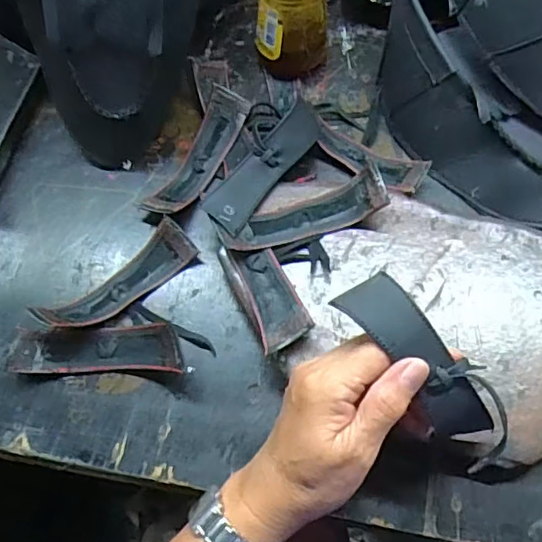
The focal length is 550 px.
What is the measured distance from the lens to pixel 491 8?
38.5cm

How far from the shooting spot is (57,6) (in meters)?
0.366

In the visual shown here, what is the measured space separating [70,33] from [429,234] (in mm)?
291

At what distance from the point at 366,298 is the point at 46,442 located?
23.5cm

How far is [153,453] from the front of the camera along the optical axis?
0.362 meters

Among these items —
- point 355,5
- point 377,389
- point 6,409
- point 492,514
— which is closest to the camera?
point 377,389

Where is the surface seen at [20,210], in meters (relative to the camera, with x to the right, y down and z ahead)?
(-0.204, -0.050, 0.447)

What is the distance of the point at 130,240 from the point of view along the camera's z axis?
431mm

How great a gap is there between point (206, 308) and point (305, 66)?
247 mm

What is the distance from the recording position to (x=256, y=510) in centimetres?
30.4

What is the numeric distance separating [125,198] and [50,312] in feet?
0.371

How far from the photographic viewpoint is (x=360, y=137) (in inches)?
18.40

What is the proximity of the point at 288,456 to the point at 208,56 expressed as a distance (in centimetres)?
37.6

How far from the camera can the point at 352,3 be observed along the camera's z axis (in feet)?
1.754

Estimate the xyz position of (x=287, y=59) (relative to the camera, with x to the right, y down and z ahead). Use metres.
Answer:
(0.014, -0.189, 0.489)

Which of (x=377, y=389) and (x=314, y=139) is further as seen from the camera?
(x=314, y=139)

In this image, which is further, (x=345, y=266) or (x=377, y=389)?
(x=345, y=266)

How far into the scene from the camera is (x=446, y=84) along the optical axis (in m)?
0.414

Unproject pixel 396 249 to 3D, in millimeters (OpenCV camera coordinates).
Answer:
(92, -16, 400)

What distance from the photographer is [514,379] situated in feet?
1.169

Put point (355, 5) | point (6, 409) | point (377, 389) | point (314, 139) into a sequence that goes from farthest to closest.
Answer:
point (355, 5) > point (314, 139) > point (6, 409) > point (377, 389)

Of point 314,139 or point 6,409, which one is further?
point 314,139

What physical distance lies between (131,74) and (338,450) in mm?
305
